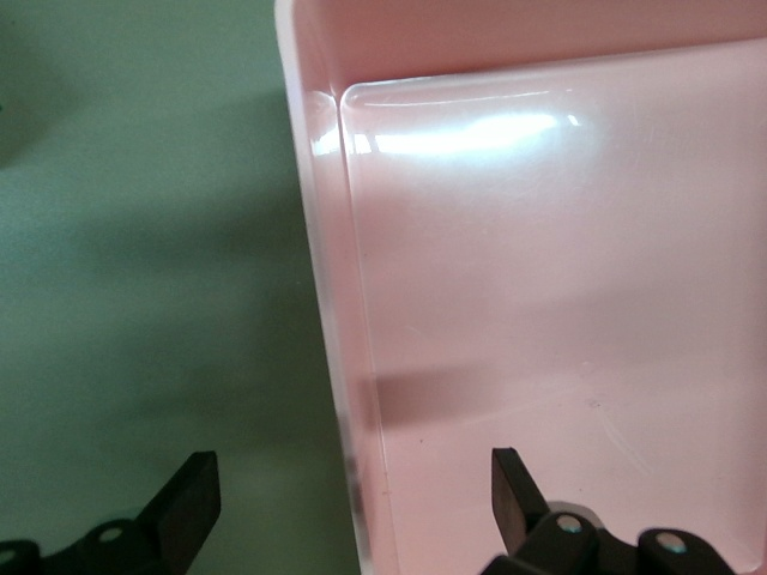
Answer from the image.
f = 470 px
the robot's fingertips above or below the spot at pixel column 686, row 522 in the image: above
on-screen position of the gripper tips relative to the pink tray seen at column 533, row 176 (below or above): below
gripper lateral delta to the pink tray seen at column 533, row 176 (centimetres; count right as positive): 8
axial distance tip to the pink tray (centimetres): 6
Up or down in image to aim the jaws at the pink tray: up
